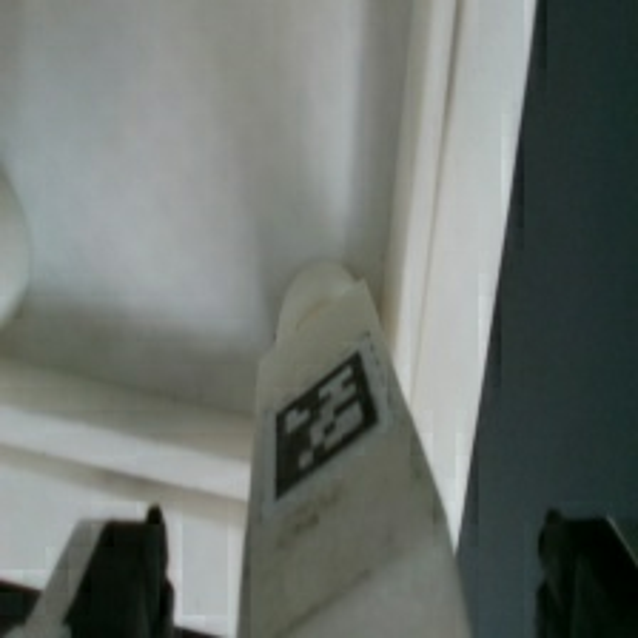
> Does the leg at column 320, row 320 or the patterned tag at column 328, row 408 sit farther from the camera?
The leg
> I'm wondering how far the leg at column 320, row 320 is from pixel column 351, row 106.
Around 5.5cm
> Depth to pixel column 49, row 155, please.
Around 14.8cm
